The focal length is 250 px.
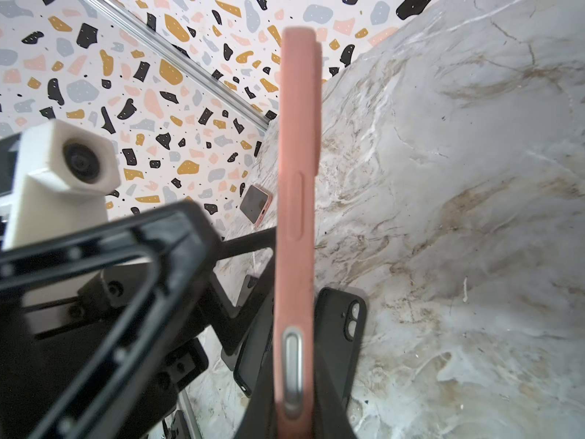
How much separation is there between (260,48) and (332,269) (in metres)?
0.542

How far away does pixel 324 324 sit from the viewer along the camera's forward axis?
29.2 cm

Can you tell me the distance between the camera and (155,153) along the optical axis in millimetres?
691

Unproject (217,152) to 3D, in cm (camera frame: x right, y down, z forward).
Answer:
(-23.7, -19.8, 77.8)

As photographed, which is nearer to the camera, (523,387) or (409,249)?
(523,387)

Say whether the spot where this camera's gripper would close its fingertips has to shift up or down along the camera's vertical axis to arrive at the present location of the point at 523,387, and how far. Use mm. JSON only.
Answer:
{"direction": "down", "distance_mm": 48}

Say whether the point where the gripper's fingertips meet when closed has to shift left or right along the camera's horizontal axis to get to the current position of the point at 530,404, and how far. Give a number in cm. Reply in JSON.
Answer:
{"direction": "right", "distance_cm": 14.4}

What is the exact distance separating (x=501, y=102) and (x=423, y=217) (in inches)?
4.85

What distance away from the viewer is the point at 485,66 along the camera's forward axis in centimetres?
26.0

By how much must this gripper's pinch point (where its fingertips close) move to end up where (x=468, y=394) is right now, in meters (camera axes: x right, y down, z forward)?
(0.124, 0.065, 0.077)

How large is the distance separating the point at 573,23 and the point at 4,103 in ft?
3.089

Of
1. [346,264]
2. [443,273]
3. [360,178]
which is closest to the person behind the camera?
[443,273]

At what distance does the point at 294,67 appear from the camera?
0.068 m

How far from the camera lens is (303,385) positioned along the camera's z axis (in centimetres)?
6.3

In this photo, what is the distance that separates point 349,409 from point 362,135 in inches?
13.04

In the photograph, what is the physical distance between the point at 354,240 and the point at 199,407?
0.415 m

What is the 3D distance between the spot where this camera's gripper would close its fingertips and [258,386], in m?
0.025

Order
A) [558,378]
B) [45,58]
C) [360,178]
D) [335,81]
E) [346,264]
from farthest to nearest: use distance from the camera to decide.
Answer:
[45,58] → [335,81] → [360,178] → [346,264] → [558,378]

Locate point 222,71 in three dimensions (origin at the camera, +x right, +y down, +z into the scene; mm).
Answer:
(-201, -401, 711)

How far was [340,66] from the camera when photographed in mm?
561

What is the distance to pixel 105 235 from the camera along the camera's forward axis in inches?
2.35

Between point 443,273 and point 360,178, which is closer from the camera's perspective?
point 443,273

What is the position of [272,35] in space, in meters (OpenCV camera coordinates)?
(-0.046, -0.390, 0.555)

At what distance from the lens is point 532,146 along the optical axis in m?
0.198

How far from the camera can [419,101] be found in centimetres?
31.5

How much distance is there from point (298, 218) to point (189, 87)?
82.5 cm

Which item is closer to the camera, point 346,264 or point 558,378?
point 558,378
